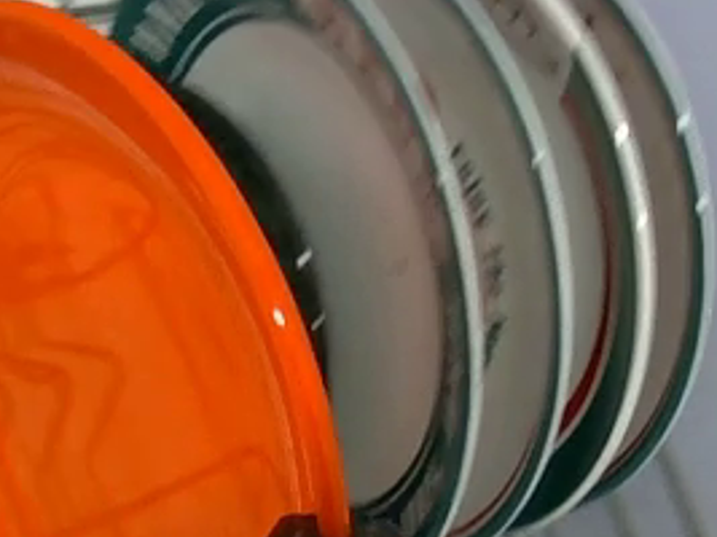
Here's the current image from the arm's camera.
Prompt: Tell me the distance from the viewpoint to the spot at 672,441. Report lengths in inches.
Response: I'd estimate 15.9 inches.

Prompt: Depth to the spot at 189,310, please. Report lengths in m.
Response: It's roughly 0.172 metres from the lens.

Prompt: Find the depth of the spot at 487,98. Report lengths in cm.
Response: That's 26.0 centimetres.

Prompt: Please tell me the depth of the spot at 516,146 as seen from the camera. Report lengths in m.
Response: The spot at 516,146 sits about 0.257 metres away.

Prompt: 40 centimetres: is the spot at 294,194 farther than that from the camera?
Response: no

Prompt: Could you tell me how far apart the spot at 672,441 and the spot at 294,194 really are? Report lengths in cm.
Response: Estimated: 20.0 centimetres.

